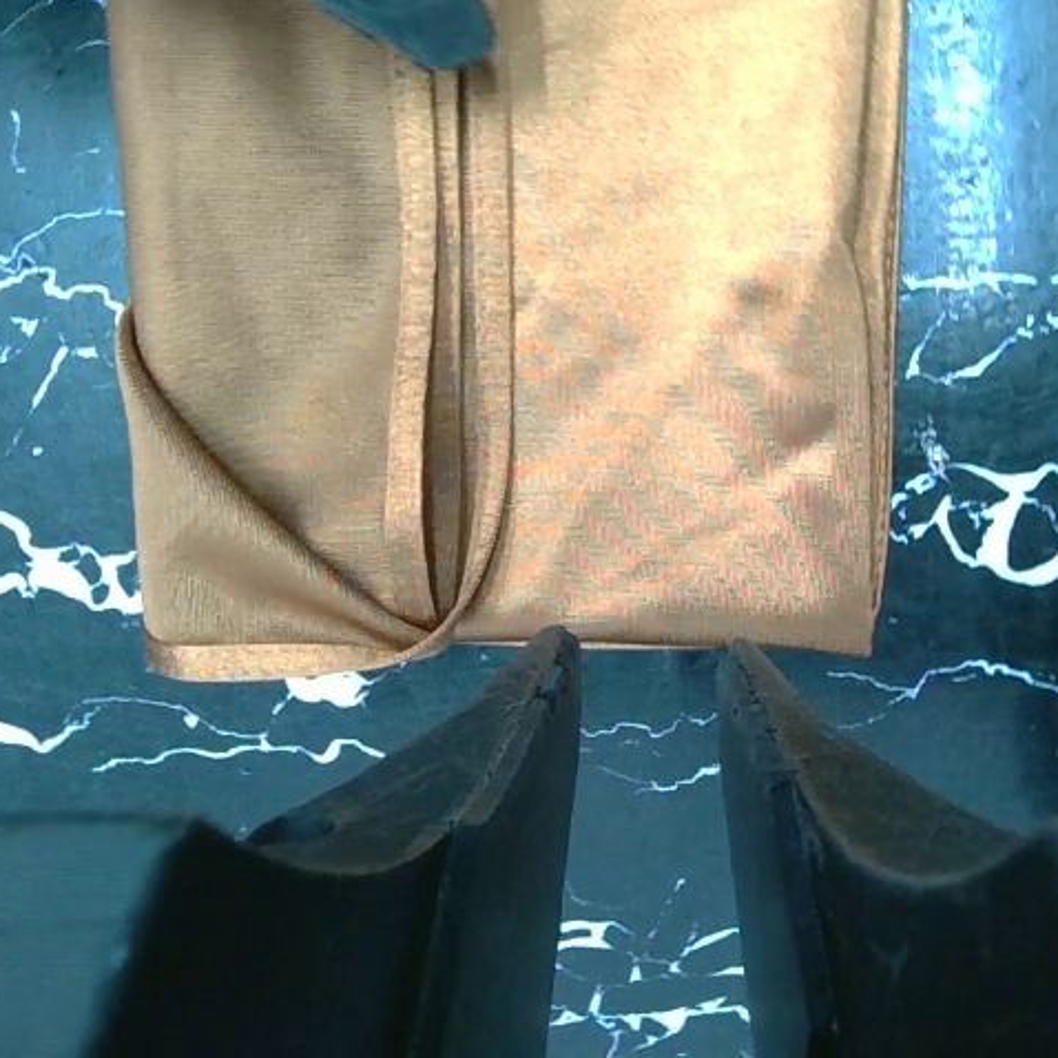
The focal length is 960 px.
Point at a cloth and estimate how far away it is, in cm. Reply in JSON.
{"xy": [503, 333], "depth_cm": 20.6}
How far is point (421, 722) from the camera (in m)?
0.23
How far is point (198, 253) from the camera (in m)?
0.19
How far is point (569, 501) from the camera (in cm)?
20.9
